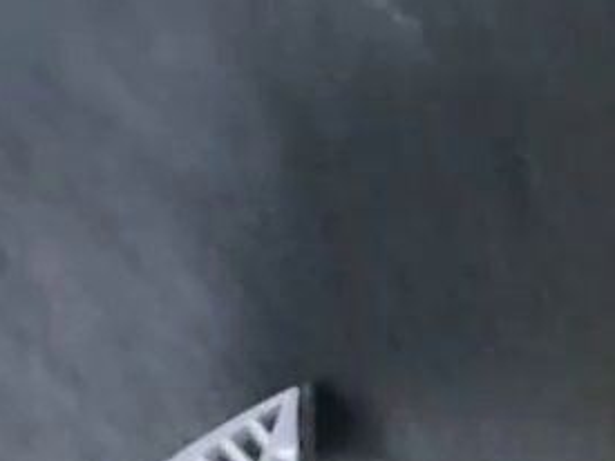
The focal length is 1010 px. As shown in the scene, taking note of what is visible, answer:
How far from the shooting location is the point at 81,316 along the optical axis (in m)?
0.105

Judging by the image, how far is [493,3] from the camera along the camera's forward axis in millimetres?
91

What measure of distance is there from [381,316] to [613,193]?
2.6 centimetres

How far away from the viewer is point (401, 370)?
10.3 centimetres

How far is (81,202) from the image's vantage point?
10.0 centimetres

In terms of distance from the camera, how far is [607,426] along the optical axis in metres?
0.103

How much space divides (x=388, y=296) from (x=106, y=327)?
0.029 m

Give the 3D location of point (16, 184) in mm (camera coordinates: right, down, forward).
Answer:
(-28, -4, 101)

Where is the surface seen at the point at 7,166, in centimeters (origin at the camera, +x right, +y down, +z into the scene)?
(-2.9, -0.6, 10.0)

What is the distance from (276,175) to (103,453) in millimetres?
37

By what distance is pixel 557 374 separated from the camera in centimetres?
10.2

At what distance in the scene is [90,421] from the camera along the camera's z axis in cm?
10.9

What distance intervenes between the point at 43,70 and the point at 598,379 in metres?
0.062

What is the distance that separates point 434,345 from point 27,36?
4.9cm

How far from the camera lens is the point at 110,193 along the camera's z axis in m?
0.100

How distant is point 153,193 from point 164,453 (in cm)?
2.9

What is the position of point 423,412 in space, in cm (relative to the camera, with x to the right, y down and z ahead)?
(1.2, 1.9, 10.5)

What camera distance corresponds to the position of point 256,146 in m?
0.097
